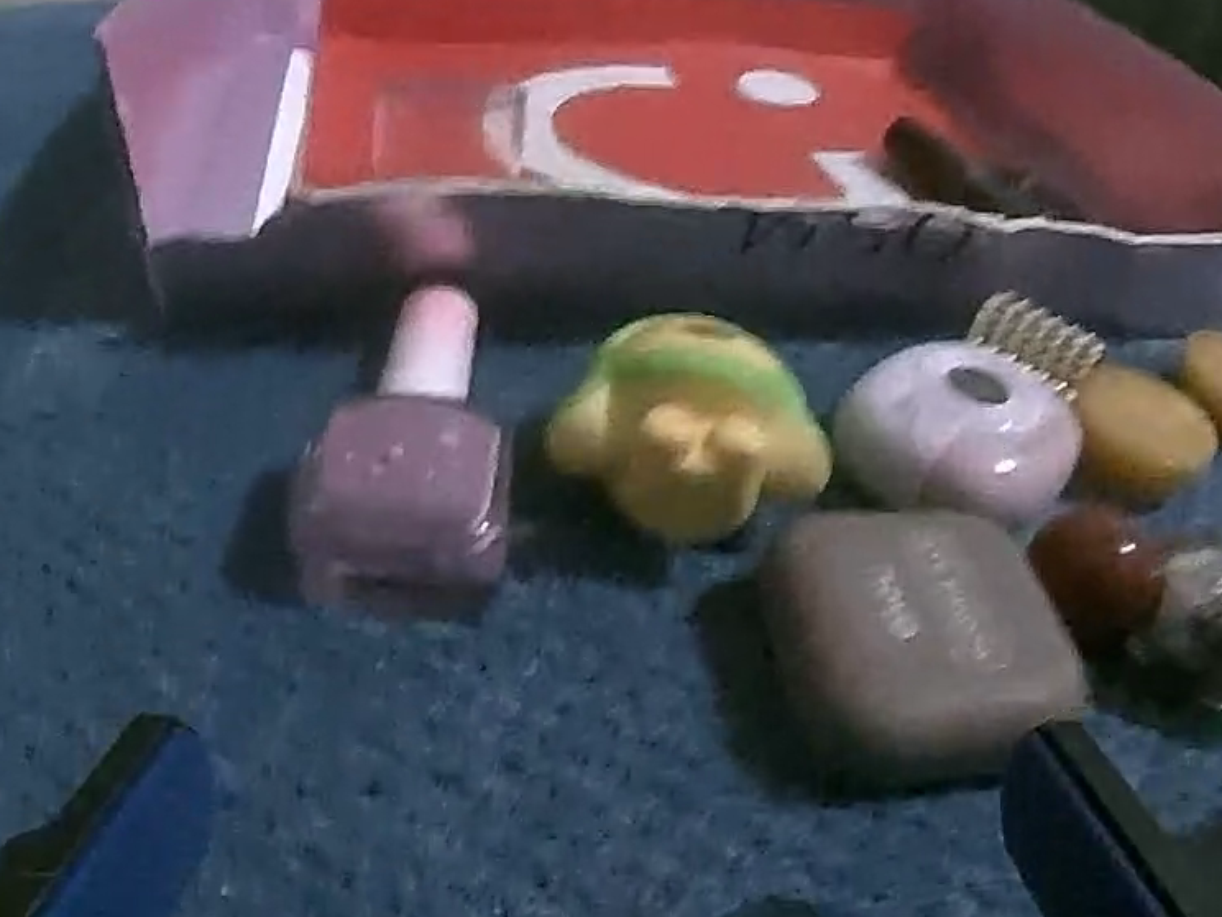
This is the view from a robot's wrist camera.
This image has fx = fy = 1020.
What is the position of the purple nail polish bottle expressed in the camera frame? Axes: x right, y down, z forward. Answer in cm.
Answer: (-3.1, 0.6, 15.7)
